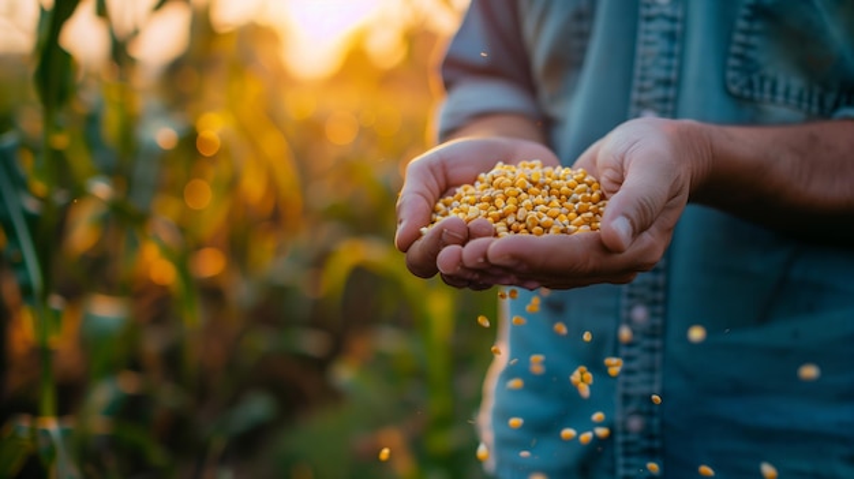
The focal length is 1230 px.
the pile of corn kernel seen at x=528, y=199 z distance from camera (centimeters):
83.3
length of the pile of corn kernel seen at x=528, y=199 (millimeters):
115
